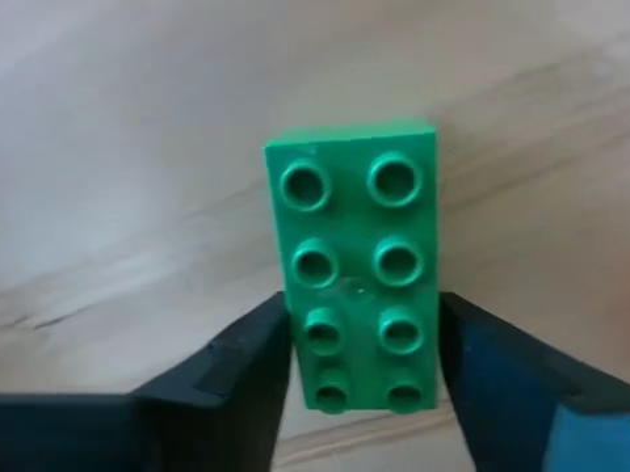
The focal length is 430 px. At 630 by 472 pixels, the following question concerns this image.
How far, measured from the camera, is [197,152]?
99mm

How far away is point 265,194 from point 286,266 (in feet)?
0.076

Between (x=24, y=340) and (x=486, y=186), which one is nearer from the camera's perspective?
(x=486, y=186)

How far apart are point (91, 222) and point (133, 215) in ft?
0.040

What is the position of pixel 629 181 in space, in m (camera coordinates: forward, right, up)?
(0.087, 0.067, 0.012)

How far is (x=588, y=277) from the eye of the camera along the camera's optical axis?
0.096 meters

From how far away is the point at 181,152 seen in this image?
0.328 ft

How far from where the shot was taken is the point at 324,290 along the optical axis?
0.086 meters

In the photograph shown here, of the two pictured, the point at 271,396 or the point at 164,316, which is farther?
the point at 164,316

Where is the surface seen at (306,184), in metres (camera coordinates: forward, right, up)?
(0.078, -0.001, 0.009)

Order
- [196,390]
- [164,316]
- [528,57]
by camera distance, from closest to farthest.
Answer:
[196,390] < [528,57] < [164,316]

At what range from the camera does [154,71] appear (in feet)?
0.308

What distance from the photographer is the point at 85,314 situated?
0.123m

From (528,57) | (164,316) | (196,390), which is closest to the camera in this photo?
(196,390)

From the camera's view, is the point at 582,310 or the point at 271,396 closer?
the point at 271,396

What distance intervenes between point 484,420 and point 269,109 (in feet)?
0.253

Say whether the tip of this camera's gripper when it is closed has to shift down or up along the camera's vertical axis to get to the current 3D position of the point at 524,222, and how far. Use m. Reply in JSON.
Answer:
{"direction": "up", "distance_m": 0.023}

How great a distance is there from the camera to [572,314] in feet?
0.330

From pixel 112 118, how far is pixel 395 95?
0.064m

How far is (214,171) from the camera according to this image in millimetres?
101

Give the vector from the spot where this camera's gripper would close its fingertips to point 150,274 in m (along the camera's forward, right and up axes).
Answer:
(0.006, -0.058, 0.010)

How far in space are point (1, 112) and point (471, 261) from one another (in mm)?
117

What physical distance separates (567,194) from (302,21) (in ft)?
0.220

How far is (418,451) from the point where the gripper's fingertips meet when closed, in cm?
5.0

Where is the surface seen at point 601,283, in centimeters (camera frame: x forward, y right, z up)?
(9.6, 6.7, -1.1)

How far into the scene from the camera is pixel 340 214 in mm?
79

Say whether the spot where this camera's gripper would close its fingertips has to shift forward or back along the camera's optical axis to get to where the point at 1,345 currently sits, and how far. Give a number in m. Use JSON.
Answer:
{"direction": "forward", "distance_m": 0.024}
